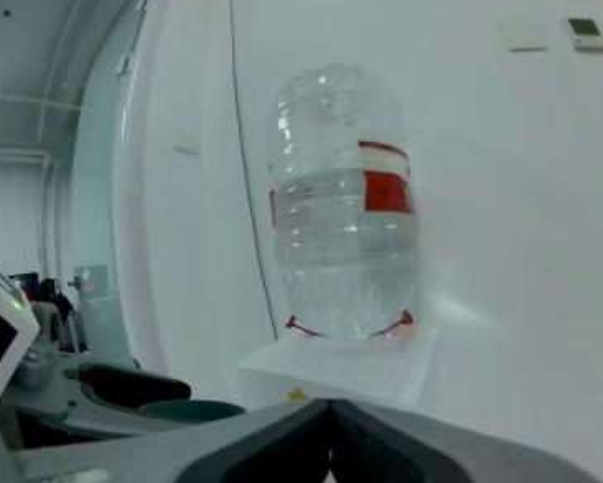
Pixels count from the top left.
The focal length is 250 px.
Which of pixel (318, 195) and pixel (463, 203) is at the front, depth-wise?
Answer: pixel (318, 195)
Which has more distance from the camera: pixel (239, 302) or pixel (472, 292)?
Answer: pixel (239, 302)
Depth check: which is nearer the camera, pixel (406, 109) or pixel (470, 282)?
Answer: pixel (470, 282)
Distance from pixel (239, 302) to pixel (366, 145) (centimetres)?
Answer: 61.8
